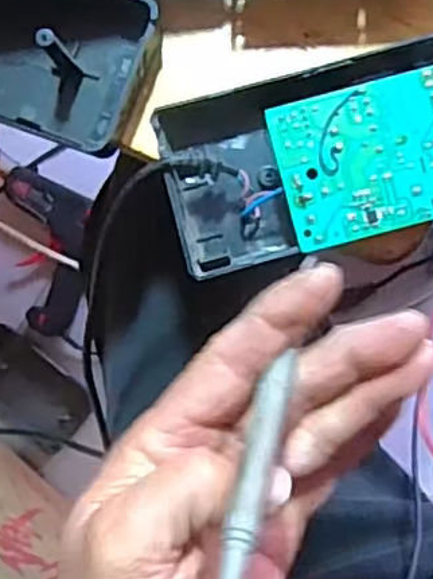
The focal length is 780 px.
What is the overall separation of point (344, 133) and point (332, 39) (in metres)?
0.070

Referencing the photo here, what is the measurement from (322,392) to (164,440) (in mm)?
58

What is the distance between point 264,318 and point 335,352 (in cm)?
2.9

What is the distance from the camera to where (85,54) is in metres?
0.395

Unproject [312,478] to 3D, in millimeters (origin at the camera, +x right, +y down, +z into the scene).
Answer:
(37, 71, 301)

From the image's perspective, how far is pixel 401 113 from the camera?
344 mm

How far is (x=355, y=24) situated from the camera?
388 mm

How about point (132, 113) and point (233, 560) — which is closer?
point (233, 560)

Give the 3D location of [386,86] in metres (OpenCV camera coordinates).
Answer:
(0.077, -0.091, 0.344)

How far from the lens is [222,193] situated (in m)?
0.384

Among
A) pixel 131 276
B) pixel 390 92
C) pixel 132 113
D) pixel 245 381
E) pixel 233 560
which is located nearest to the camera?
pixel 233 560

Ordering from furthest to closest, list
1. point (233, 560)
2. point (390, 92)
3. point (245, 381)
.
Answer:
point (390, 92) > point (245, 381) > point (233, 560)

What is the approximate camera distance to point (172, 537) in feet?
0.800

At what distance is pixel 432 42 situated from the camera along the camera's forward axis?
376 mm

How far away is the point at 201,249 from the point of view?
1.259 ft

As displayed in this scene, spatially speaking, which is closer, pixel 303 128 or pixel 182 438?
pixel 182 438

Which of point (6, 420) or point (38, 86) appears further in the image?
point (6, 420)

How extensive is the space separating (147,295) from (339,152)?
188mm

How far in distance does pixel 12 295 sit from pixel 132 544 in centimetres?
74.0

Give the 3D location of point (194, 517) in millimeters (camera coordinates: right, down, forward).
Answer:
(-6, 69, 246)

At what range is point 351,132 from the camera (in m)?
0.345

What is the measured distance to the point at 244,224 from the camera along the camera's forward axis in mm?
384

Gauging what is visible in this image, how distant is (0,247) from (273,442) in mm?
746
